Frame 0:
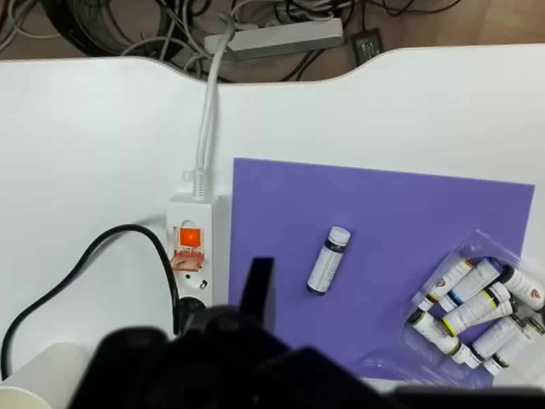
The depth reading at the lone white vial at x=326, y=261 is 54.3cm.
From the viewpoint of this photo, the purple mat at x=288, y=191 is 55.0cm away.
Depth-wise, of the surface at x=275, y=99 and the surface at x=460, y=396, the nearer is the surface at x=460, y=396.
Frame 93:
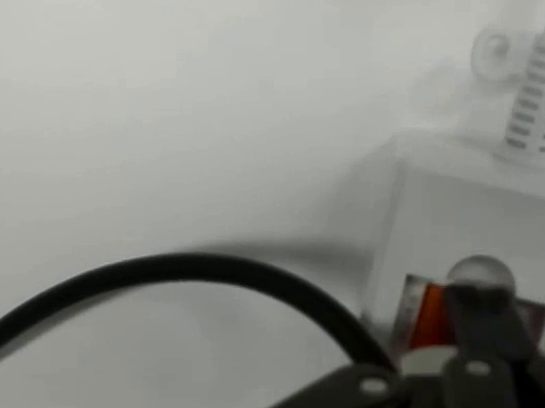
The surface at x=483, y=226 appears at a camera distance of 16.1cm.
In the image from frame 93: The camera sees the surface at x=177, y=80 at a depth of 20.1cm.
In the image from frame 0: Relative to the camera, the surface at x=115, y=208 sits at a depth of 57.7cm.
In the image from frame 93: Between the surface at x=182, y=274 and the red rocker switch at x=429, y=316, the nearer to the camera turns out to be the red rocker switch at x=429, y=316.
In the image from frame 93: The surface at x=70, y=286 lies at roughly 21.9cm from the camera.
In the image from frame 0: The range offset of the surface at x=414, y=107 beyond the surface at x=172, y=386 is 40.1cm.
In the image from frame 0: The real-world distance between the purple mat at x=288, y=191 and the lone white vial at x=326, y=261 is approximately 8.7cm.
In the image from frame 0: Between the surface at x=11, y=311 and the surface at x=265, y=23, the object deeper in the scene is the surface at x=265, y=23.
